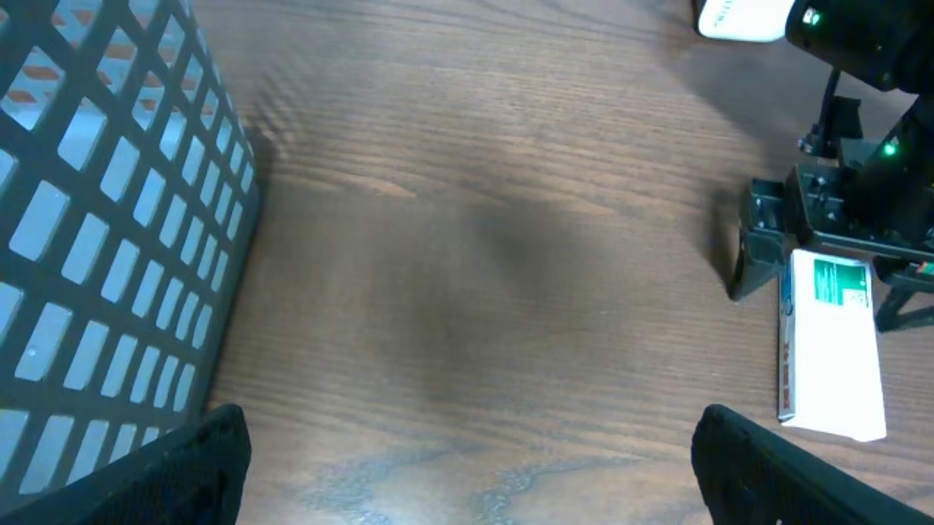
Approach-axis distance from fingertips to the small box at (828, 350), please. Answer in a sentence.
Projected onto the approach axis, the distance from the fingertips to the small box at (828, 350) comes to 0.184 metres.
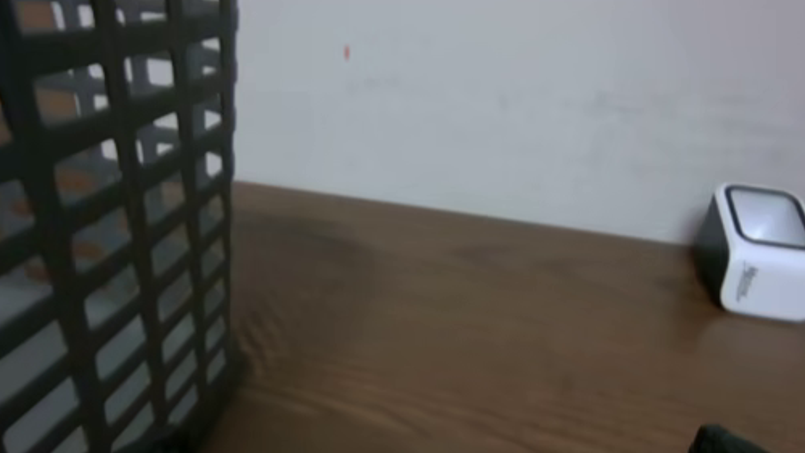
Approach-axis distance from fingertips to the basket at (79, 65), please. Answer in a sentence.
Projected onto the approach axis, the distance from the fingertips to the basket at (79, 65) comes to 0.084 metres.
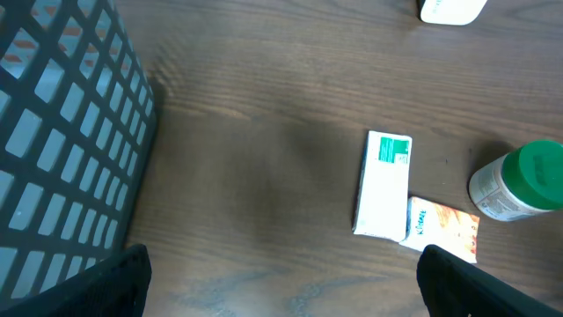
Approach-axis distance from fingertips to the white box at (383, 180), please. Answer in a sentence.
Projected onto the approach axis, the distance from the fingertips to the white box at (383, 180) comes to 0.206 metres.
